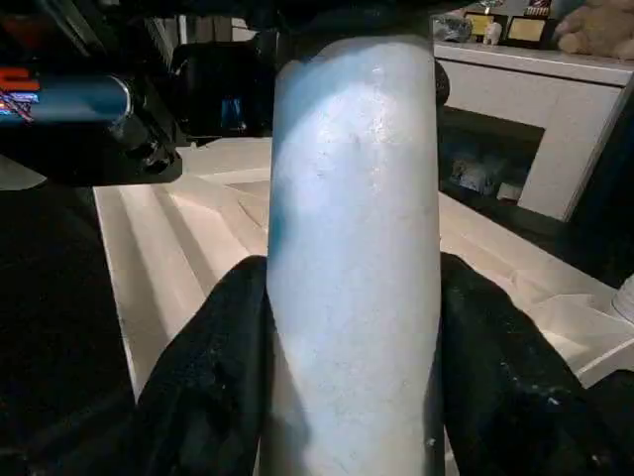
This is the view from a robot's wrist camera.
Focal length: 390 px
Distance, the surface at <314, 308> to the white tubular leg @ <351, 268>, in inches?
0.4

How far does the white tubular leg @ <351, 268> lie from the point of view of this shot, in inches?
3.0

Camera-to-surface at <375, 104> range, in inches?
3.2

camera to the surface at <204, 382> distance pls
Use inches.
2.5

I need to know if the surface at <316, 266> is closer than 7.2 inches to the camera.
Yes.

Tell me how far it is between the surface at <375, 104> and the surface at <295, 302>. Use inches.
1.7

From the camera, how far is the surface at <365, 287>, in inches?
3.0

